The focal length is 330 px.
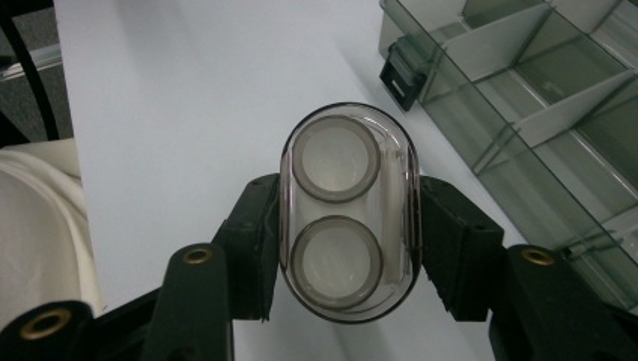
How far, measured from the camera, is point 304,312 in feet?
0.450

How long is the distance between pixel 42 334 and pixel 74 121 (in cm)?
17.4

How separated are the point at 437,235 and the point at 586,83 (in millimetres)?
143

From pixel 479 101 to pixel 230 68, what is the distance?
14.0 cm

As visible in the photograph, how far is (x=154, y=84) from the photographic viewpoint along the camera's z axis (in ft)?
0.638

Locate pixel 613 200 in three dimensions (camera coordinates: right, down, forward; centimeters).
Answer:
(14.0, 1.0, 15.4)

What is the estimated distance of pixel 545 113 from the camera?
128mm

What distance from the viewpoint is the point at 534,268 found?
61 millimetres

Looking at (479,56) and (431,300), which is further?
(479,56)

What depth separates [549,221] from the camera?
12.6 centimetres

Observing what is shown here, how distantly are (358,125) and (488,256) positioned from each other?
4.2 centimetres

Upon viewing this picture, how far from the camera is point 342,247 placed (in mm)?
80

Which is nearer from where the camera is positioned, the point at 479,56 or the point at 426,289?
the point at 426,289

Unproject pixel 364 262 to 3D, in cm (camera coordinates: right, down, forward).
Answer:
(1.1, 2.0, 7.9)

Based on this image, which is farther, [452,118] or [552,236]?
[452,118]

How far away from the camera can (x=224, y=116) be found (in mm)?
183

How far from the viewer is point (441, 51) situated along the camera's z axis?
0.144 metres
